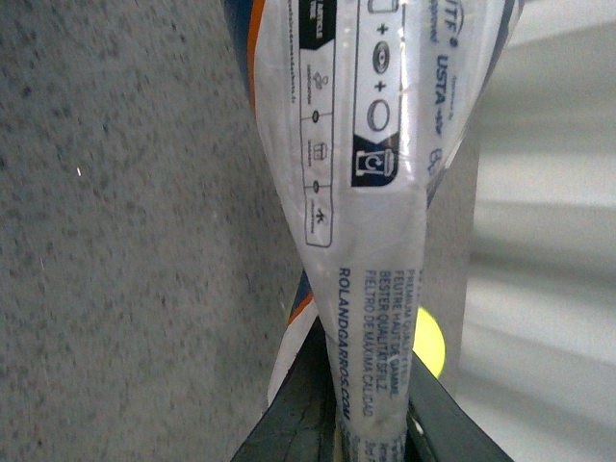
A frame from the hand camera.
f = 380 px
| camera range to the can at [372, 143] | 5.7 cm |
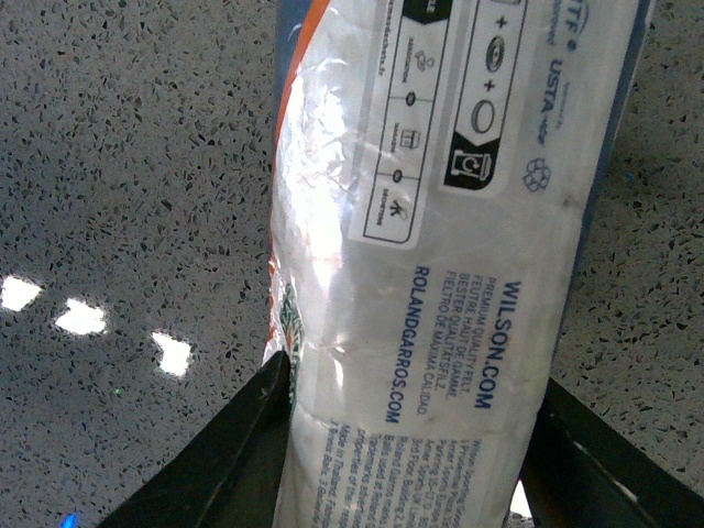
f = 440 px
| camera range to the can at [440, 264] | 6.2 cm |
